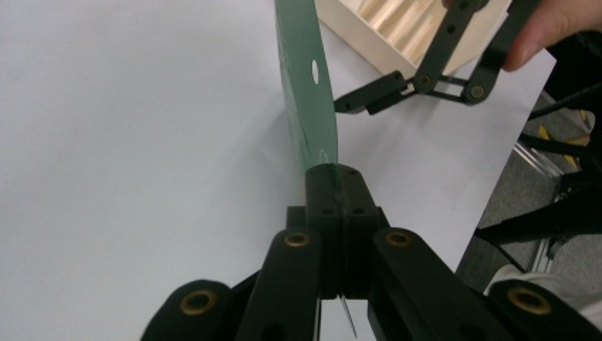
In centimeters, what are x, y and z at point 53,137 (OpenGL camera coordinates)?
(-20.3, 2.7, -25.1)

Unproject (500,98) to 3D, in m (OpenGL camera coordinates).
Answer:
(0.279, 0.099, -0.423)

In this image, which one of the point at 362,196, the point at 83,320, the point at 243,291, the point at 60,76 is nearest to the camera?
the point at 243,291

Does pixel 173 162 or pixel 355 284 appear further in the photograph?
pixel 173 162

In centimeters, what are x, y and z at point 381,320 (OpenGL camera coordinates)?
(1.9, -3.4, -7.0)

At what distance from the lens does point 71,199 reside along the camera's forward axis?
0.245m

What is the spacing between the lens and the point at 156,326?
0.051 meters

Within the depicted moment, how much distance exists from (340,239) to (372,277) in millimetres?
13

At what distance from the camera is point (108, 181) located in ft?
0.838

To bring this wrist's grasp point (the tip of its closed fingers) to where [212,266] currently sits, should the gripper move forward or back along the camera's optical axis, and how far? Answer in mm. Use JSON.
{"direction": "forward", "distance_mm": 151}

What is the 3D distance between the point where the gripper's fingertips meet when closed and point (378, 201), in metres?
0.229

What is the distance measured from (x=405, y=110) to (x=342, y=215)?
12.51 inches

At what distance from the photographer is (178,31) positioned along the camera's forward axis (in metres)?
0.305

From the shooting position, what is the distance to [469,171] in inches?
14.76

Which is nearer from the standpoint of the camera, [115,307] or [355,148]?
[115,307]

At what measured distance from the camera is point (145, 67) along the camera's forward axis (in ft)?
0.941

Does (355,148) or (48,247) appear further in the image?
(355,148)

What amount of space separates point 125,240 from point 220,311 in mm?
235

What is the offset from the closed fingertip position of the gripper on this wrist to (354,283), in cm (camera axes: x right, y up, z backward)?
(0.4, -2.3, 3.1)

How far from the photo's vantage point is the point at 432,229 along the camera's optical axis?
0.339 metres

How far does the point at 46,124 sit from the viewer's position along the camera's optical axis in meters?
0.252

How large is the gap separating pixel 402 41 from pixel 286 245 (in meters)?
0.381

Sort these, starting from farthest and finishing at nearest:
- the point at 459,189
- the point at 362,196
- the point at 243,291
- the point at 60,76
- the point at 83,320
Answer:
the point at 459,189
the point at 60,76
the point at 83,320
the point at 362,196
the point at 243,291

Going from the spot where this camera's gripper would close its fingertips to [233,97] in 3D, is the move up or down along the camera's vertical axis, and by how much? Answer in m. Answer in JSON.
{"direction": "up", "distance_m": 0.079}

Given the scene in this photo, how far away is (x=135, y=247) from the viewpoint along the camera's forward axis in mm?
250

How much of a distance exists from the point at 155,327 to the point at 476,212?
39.2 centimetres

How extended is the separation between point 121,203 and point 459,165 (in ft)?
1.194
